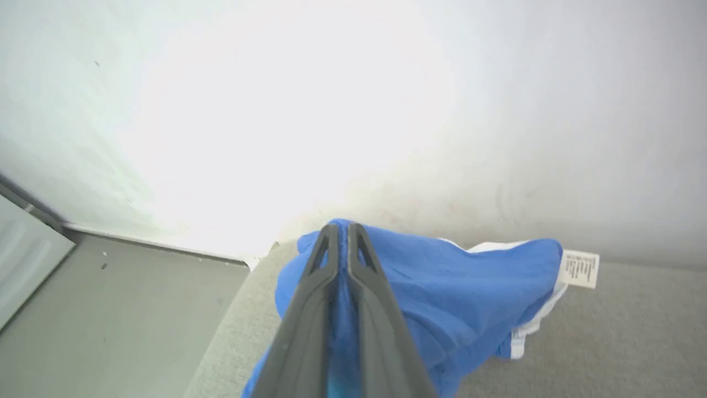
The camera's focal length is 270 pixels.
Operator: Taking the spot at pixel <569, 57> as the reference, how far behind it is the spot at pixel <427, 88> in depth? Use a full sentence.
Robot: With the spot at pixel <569, 57> set to zero depth, the spot at pixel <427, 88> sits at 0.059 meters.
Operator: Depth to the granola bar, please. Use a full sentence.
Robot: I can't spot any granola bar.
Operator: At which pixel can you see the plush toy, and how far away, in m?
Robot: This image doesn't seem to have a plush toy in it.
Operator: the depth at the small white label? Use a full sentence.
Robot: The small white label has a depth from the camera of 0.211 meters.
